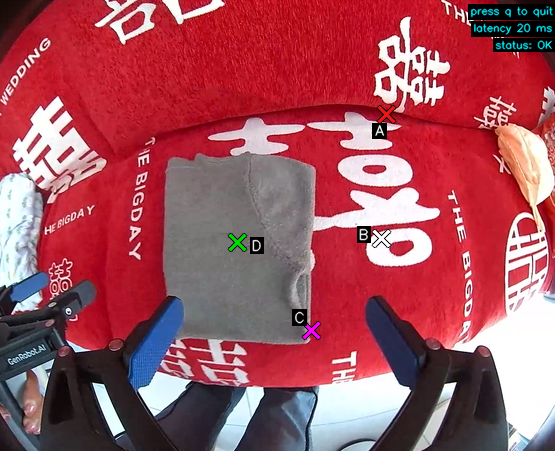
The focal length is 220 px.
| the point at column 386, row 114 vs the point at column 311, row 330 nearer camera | the point at column 311, row 330 |
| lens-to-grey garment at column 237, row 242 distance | 289mm |
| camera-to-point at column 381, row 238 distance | 312mm |
